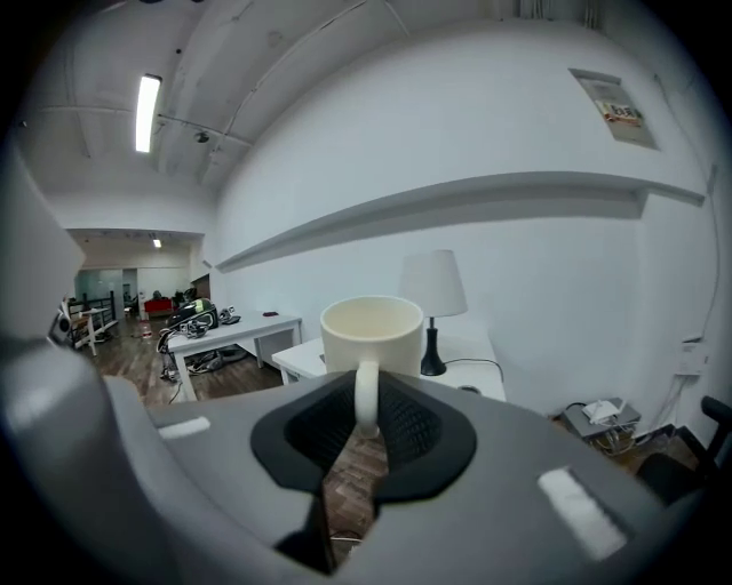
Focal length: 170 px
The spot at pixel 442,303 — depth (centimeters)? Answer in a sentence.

The estimated depth of the spot at pixel 442,303 from the camera is 39.9 cm.

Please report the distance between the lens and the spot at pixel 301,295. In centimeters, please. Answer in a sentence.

From where the picture was taken, the spot at pixel 301,295 is about 139.7 cm away.

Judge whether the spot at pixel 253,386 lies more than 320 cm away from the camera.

No.

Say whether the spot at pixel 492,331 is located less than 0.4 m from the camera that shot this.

No.

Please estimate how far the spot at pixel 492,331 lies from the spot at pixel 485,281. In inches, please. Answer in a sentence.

The real-world distance between the spot at pixel 492,331 and the spot at pixel 485,281 is approximately 9.6 in.

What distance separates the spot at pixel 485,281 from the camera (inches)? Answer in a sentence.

Along the camera's viewing axis, the spot at pixel 485,281 is 28.3 in out.

